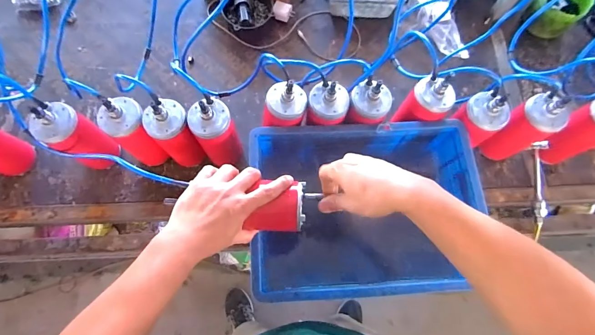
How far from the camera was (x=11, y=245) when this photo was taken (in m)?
0.64

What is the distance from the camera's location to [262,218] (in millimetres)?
497

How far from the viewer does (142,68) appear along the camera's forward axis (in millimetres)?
721

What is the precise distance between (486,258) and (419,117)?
0.32 metres

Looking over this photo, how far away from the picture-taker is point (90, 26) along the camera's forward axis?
2.664 ft

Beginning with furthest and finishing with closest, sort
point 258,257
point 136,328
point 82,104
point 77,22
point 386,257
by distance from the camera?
1. point 77,22
2. point 82,104
3. point 386,257
4. point 258,257
5. point 136,328

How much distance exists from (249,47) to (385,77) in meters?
0.35

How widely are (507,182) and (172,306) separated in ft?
4.23

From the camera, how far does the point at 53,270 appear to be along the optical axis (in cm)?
134.1

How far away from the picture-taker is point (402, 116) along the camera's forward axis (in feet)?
2.03

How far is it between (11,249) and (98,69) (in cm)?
42.7

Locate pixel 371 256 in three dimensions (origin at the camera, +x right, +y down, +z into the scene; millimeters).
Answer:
(149, 180, 648)

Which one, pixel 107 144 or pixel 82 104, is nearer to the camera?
pixel 107 144

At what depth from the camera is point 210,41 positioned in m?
0.82

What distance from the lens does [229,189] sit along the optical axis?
1.446ft

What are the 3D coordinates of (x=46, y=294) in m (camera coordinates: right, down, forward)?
(-1.052, 0.530, 1.347)

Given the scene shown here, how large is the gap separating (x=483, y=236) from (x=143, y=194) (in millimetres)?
634

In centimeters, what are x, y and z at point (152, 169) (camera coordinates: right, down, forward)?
(-31.4, 0.3, 69.8)

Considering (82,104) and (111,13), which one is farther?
(111,13)

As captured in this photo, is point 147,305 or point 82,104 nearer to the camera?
point 147,305

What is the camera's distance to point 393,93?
783mm

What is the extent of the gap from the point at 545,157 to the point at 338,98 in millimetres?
520

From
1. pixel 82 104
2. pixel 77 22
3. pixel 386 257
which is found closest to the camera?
pixel 386 257
